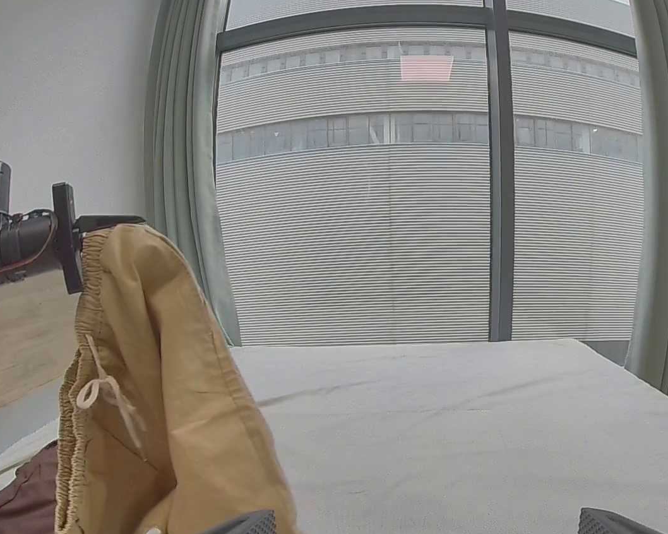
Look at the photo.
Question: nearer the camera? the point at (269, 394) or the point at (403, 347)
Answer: That would be the point at (269, 394).

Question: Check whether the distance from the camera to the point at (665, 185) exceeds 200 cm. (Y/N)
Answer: N

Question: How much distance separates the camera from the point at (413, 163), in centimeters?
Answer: 153 cm.

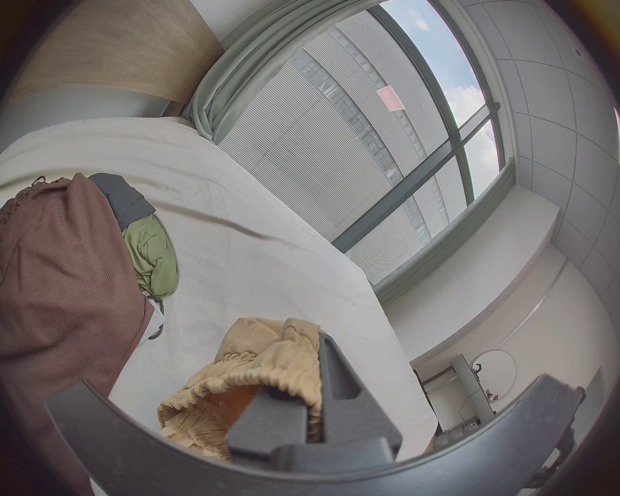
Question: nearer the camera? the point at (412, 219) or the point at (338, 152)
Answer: That would be the point at (338, 152).

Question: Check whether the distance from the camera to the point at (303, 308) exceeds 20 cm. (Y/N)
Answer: Y

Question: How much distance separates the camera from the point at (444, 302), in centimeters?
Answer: 149 cm.

